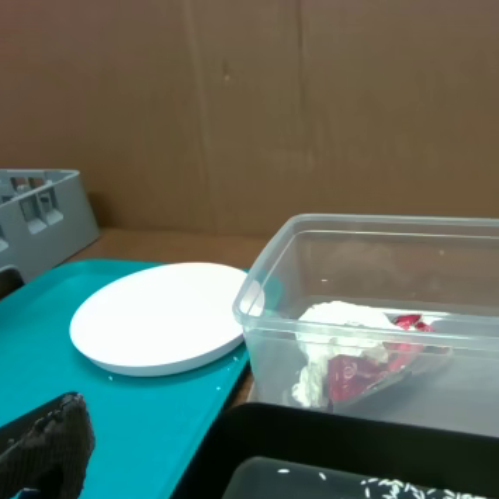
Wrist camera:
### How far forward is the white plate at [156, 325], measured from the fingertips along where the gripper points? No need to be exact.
roughly 308 mm

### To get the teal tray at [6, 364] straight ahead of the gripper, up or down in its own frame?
down

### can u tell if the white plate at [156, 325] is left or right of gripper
left

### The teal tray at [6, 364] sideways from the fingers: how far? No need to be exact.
left by 278 mm

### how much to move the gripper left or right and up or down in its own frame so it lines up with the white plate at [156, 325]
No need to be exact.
left by 151 mm, then down by 184 mm

